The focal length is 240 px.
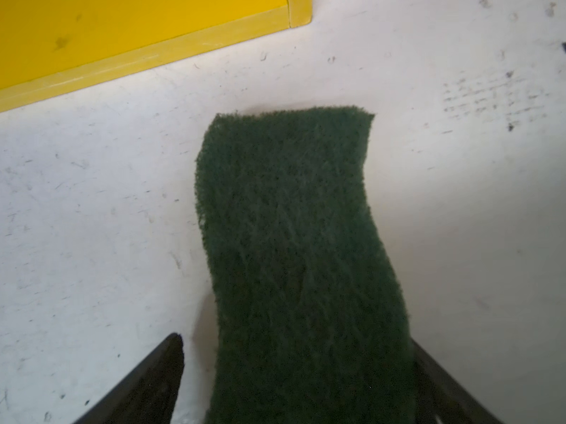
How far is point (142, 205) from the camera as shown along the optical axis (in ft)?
0.389

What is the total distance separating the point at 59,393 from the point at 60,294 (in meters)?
0.040

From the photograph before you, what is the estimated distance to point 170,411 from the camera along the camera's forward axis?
0.088 metres

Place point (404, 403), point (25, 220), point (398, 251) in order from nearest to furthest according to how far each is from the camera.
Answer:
point (404, 403) → point (398, 251) → point (25, 220)

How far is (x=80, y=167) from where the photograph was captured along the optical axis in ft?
0.411

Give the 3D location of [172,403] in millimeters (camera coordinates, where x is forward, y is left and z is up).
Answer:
(89, 40, -65)

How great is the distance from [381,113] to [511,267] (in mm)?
83

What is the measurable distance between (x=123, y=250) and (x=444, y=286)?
0.145 m

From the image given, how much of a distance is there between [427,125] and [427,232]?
0.047m

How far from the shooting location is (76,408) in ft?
0.351

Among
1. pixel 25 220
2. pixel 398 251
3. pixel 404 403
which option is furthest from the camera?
pixel 25 220

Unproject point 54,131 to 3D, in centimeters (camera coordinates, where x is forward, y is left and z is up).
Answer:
(13.0, 12.2, 4.0)

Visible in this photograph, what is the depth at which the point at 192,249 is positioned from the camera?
4.44 inches

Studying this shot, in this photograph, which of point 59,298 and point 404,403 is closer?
point 404,403

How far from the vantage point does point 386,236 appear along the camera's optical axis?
0.105m

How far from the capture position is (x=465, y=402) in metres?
0.062

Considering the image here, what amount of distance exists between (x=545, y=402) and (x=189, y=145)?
17.9cm

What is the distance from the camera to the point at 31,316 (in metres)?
0.115

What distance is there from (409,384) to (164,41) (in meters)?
0.171

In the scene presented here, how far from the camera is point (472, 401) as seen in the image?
0.206 feet

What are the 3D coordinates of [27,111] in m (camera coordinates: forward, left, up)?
(0.134, 0.141, 0.052)

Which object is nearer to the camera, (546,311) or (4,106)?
(546,311)
